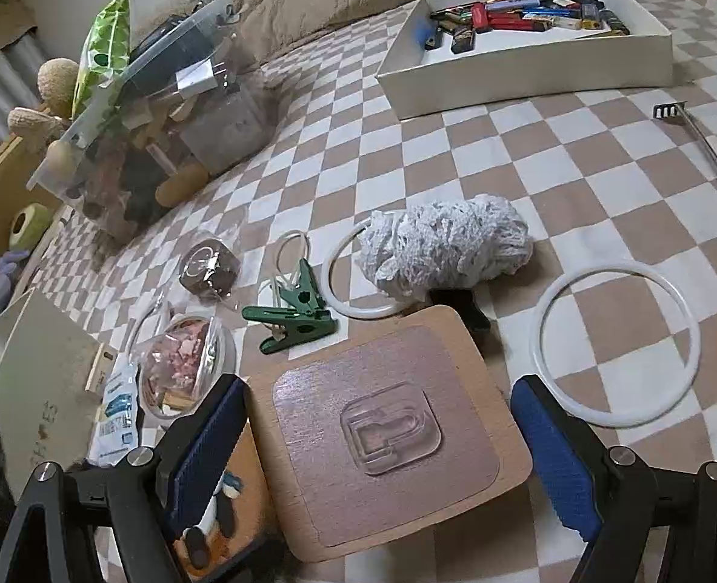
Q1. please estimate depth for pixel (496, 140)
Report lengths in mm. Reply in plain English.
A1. Depth: 248 mm.

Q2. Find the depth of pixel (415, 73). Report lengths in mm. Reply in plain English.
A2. About 276 mm from the camera.

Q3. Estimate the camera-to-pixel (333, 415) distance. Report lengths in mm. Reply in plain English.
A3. Maybe 107 mm.

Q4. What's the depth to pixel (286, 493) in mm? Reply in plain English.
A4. About 95 mm from the camera.

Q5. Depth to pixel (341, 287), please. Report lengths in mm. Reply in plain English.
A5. Looks like 229 mm.

